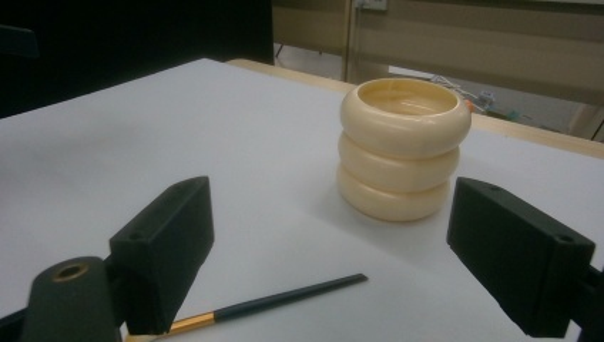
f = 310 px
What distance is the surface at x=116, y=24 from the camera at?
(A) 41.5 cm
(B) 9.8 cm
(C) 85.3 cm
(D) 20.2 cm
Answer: (C) 85.3 cm
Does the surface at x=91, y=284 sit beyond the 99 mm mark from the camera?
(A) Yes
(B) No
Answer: (B) No
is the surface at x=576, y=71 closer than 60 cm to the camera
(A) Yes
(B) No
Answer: (B) No
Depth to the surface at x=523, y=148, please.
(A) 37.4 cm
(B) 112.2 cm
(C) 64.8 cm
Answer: (A) 37.4 cm
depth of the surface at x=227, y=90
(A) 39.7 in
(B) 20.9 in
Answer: (B) 20.9 in
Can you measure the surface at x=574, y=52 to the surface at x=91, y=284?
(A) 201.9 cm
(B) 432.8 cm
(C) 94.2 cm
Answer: (A) 201.9 cm
